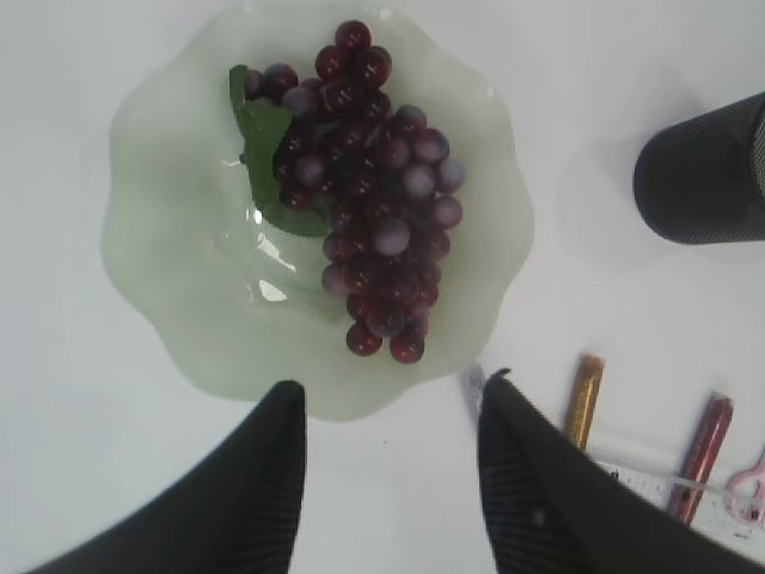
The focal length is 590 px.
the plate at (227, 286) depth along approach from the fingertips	0.207 metres
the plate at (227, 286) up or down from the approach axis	down
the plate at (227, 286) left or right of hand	left
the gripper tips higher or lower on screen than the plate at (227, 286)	lower
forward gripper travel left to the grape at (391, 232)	0.159 metres
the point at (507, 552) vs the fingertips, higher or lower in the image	lower
